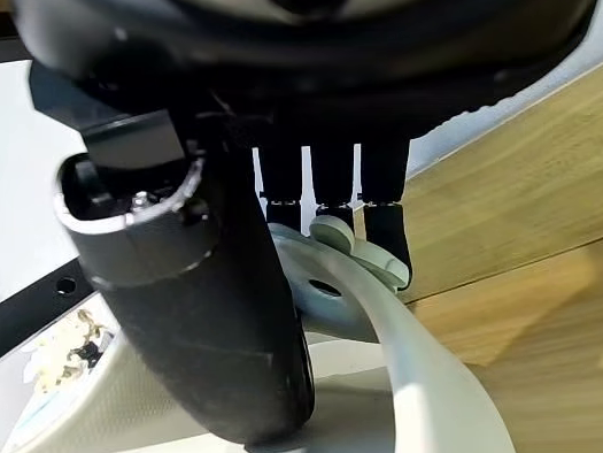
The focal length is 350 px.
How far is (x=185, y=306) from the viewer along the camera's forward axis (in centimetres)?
6.0

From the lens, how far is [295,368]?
7.8 cm

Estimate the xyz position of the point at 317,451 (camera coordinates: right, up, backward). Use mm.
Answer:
(4, -55, -85)

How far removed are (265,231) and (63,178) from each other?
3.5cm

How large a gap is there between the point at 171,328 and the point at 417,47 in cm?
6.0

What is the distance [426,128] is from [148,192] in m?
0.055

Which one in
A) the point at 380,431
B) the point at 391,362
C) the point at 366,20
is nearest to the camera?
the point at 366,20

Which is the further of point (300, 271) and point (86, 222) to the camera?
point (300, 271)

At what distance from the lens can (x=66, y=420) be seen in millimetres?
88

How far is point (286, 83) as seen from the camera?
51mm

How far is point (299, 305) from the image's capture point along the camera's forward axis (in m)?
0.099

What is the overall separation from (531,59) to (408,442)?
0.060 meters

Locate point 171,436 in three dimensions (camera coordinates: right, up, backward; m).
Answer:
(-0.037, -0.059, -0.097)

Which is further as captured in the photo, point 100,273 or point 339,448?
point 339,448

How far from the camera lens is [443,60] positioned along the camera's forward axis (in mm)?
50

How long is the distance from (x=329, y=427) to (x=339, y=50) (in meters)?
0.092

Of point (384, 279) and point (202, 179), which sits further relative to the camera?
point (384, 279)

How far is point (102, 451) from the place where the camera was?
0.090 metres

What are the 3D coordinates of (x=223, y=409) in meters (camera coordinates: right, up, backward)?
(-0.017, -0.041, -0.077)

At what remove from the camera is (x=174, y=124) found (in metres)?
0.054

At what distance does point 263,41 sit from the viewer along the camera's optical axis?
47mm

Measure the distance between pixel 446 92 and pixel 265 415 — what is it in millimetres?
75

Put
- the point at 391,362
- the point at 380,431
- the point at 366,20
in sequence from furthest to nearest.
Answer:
the point at 380,431, the point at 391,362, the point at 366,20
